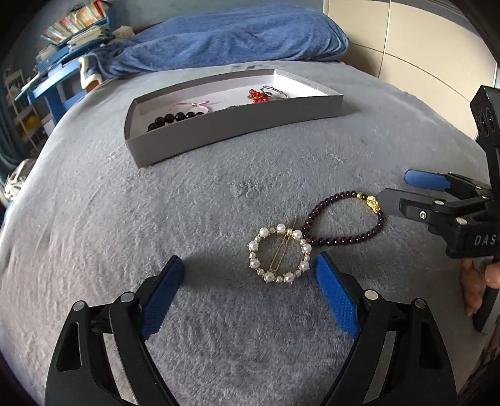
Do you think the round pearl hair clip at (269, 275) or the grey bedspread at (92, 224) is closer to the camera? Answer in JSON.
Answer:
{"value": "round pearl hair clip"}
